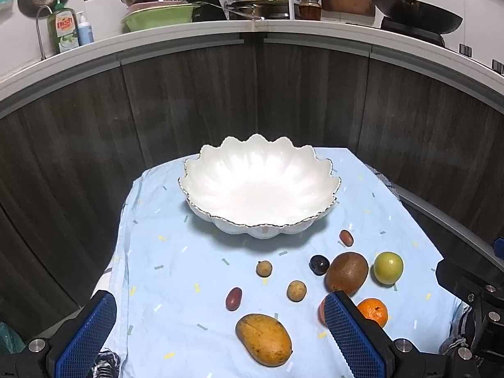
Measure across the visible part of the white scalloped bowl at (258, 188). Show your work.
Real size ≈ 27.2 cm
Edge pixels: (180, 178), (335, 194)
Size in pixels = √((335 - 180)² + (194 - 178)²) = 156 px
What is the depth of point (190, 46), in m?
0.56
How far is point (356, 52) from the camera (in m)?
0.45
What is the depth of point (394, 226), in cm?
38.6
